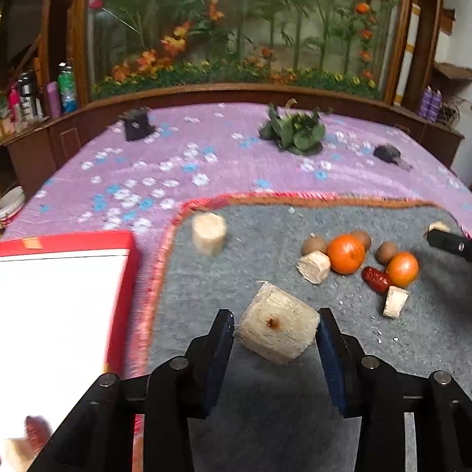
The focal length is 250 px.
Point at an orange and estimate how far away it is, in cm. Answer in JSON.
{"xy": [345, 251], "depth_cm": 20.4}
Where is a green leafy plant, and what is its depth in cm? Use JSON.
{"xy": [298, 132], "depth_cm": 41.2}
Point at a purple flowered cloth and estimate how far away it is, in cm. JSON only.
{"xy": [204, 151], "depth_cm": 39.3}
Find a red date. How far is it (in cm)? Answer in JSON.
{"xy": [374, 278], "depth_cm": 20.6}
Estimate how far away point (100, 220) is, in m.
0.25
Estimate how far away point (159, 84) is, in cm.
99.7
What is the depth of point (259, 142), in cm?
43.5
